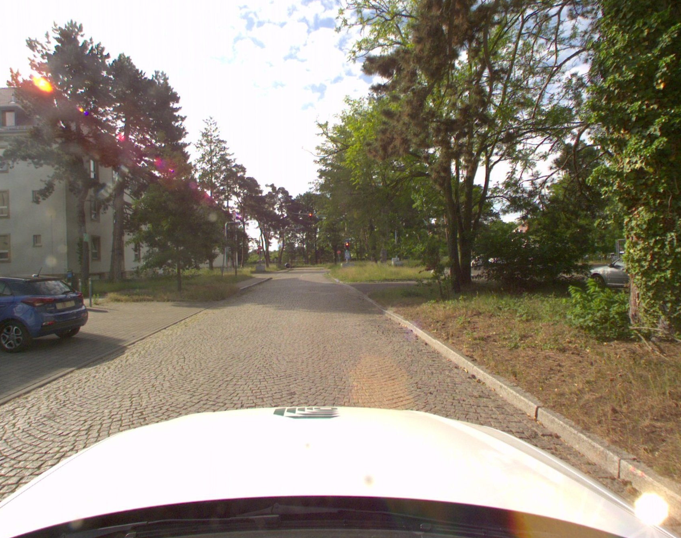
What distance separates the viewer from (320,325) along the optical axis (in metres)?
9.26

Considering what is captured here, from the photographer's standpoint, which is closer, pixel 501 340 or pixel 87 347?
pixel 501 340

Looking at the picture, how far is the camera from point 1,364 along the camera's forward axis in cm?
613

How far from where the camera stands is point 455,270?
14.4 m

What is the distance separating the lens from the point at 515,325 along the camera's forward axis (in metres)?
7.02

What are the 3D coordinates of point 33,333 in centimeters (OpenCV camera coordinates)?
(-594, 122, 698)

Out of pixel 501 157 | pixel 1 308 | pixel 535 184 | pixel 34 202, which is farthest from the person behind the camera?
pixel 34 202

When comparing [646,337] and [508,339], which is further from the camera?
[508,339]

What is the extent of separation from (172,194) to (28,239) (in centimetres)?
1795

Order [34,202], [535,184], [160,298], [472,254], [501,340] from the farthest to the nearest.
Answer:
1. [34,202]
2. [160,298]
3. [472,254]
4. [535,184]
5. [501,340]

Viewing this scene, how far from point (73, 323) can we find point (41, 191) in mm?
24844

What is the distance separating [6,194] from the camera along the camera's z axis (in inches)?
1085

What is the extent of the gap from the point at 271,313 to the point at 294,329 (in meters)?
2.99

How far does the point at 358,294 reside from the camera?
1824 centimetres

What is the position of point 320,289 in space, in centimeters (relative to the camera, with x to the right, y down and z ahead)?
(-113, 107, 2058)

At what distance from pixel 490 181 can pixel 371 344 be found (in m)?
11.2

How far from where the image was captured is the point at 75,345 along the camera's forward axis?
7727mm

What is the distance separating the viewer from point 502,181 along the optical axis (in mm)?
16100

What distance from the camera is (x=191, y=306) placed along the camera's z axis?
49.0 ft

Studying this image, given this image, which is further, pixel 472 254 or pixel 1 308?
pixel 472 254

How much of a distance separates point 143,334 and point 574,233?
1261 centimetres

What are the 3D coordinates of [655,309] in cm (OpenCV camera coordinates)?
(382, 49, 526)

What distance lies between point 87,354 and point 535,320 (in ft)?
25.6
